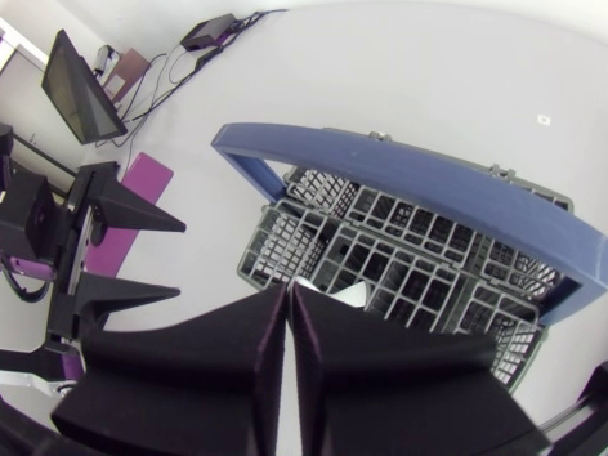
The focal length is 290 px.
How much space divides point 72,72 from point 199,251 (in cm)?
67.1

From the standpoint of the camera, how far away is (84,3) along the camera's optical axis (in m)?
1.050

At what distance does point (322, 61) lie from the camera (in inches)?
19.22

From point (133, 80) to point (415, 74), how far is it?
6.562ft

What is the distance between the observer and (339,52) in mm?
478

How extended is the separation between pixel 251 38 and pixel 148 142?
1.349 ft

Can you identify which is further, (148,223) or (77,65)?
(77,65)

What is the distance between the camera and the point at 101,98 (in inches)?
23.52

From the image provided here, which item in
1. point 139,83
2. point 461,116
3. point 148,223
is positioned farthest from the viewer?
point 139,83

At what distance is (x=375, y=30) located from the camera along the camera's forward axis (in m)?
0.462

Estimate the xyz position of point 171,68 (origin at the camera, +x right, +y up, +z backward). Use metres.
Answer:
(-0.493, 0.594, -0.901)

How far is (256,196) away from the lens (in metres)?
0.424

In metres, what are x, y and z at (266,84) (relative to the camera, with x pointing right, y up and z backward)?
(-0.075, 0.289, -0.538)

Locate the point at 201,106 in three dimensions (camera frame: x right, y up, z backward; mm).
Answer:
(-247, 293, -634)

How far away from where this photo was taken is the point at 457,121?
1.046ft

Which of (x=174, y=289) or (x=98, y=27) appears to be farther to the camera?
(x=98, y=27)

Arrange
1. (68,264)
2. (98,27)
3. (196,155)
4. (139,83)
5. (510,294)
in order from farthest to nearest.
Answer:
(98,27), (139,83), (196,155), (68,264), (510,294)

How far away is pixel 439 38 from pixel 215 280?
0.535 metres

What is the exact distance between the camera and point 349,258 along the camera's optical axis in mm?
190

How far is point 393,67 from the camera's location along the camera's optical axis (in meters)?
0.403

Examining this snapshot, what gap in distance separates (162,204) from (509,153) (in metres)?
0.589

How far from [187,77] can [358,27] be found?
542 mm

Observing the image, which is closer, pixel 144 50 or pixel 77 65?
pixel 77 65
